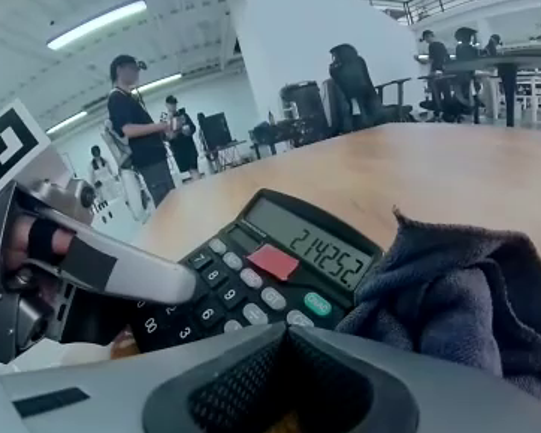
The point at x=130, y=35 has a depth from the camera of 2.633 m.
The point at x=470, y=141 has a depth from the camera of 0.401 m.
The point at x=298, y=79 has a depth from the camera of 3.186 m.
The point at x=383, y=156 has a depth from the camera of 0.451 m.
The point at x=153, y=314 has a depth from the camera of 0.135 m.
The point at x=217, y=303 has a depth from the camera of 0.135 m.
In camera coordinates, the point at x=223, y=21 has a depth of 3.075 m.
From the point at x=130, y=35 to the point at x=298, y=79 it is 2.723 m.
